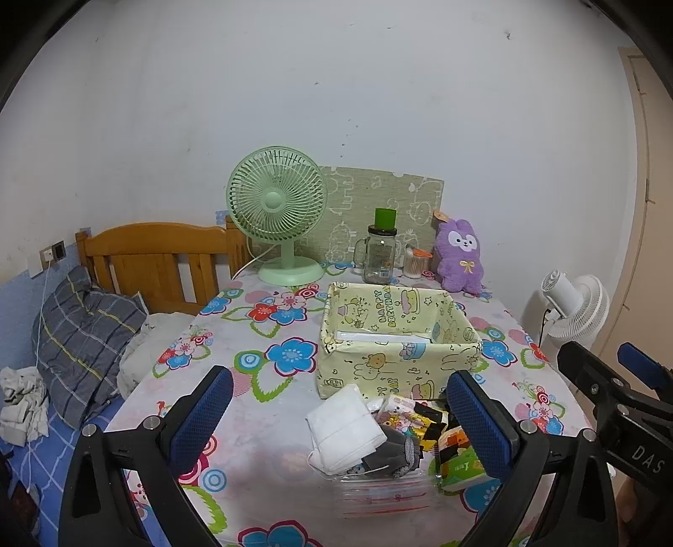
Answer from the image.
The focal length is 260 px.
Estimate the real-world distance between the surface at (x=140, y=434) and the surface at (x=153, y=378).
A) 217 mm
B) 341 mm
B) 341 mm
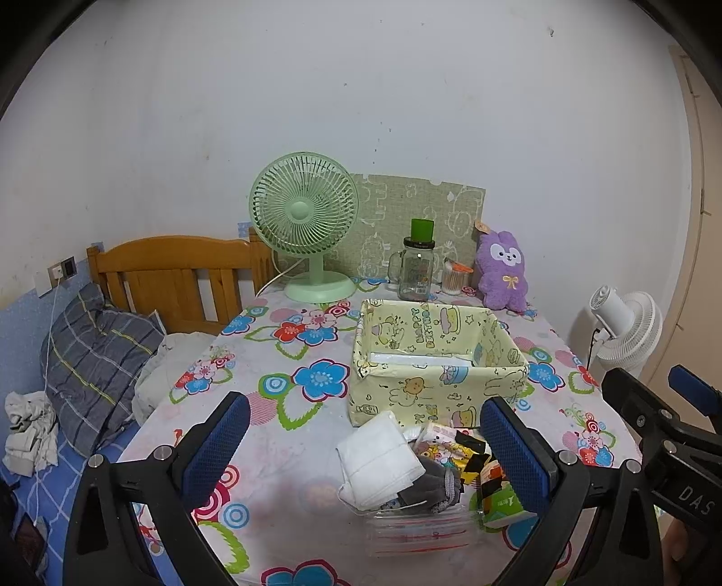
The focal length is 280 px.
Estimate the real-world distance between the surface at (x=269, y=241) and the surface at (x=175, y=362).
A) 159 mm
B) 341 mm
B) 341 mm
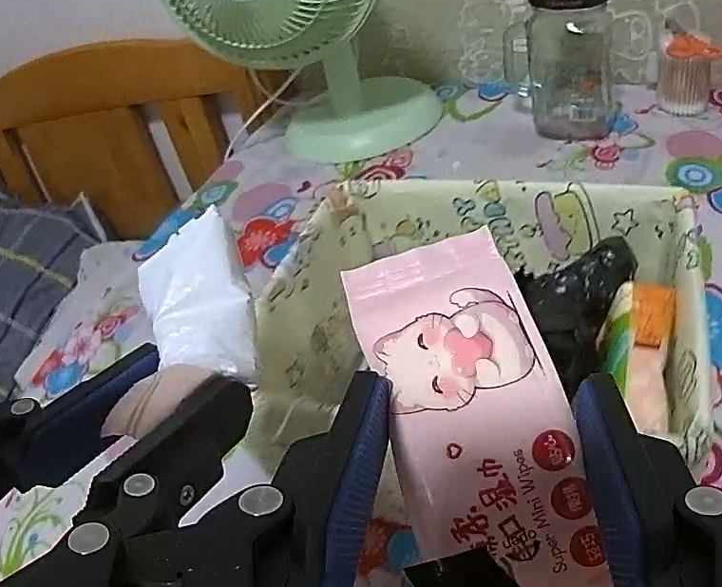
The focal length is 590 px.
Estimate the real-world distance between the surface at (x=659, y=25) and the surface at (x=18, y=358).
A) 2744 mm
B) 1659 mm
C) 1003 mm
C) 1003 mm
